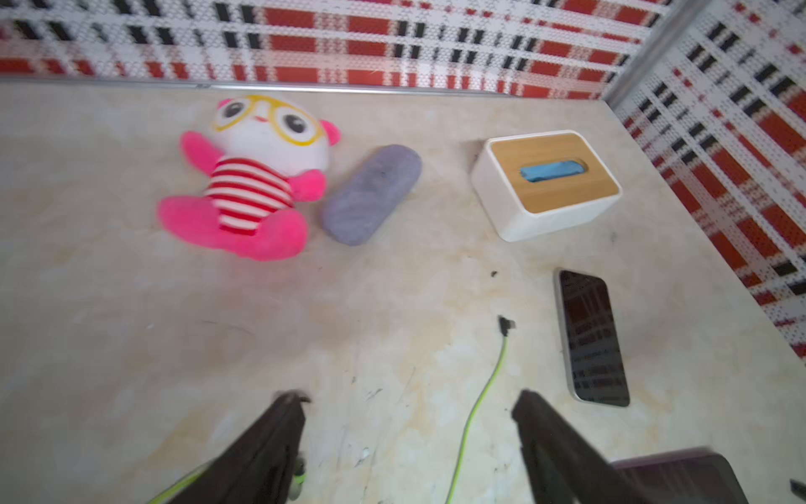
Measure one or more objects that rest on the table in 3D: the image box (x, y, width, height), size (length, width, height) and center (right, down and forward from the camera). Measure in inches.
1. pink plush toy: [158, 95, 182, 166]; [6.7, 5.2, 3.5]; [-5.8, -2.9, 12.1] in

